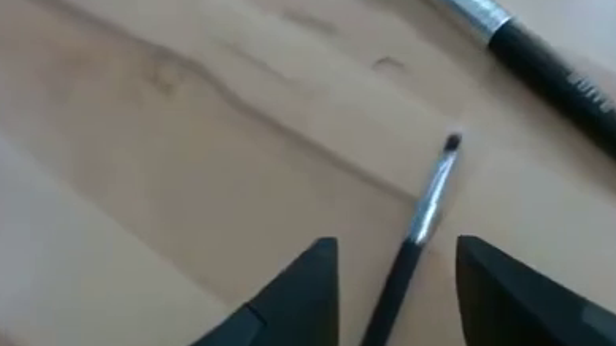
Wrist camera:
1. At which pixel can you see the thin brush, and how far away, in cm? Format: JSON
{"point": [407, 259], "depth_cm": 14.5}
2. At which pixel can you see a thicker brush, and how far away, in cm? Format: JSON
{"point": [535, 53], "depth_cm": 15.8}
